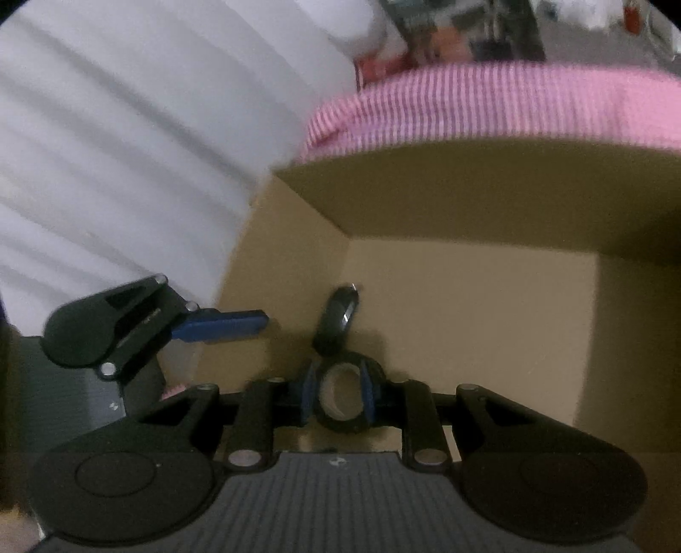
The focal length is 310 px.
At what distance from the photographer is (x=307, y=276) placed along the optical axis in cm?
25.7

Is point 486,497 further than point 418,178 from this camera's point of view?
No

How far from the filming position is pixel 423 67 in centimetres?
81.0

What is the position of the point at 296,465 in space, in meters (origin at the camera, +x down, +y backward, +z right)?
(0.034, -0.055, -0.008)

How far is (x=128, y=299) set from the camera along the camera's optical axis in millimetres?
165

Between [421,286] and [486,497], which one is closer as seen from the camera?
[486,497]

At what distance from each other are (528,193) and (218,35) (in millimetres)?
1205

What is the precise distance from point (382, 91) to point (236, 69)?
93.0cm

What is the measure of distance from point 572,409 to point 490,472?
0.523 ft

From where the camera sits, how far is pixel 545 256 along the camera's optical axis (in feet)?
0.619

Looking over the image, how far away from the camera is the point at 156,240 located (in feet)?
2.988

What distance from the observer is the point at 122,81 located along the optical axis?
2.148 feet

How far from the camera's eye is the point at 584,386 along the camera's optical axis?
0.149 m

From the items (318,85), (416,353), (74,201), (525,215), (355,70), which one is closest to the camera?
(525,215)

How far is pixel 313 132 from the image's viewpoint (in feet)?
1.196

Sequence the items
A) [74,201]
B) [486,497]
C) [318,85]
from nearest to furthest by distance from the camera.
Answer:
[486,497] < [74,201] < [318,85]

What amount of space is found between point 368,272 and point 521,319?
132 millimetres

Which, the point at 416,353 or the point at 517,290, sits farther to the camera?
the point at 416,353

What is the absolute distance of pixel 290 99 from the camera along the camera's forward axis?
3.602 feet

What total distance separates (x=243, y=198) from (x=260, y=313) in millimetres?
1101

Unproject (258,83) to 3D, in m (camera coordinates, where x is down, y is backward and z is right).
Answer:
(-0.768, -0.978, -0.300)

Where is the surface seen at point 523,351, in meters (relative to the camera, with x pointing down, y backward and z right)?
(0.040, -0.180, 0.121)

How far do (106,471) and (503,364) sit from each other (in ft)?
0.690
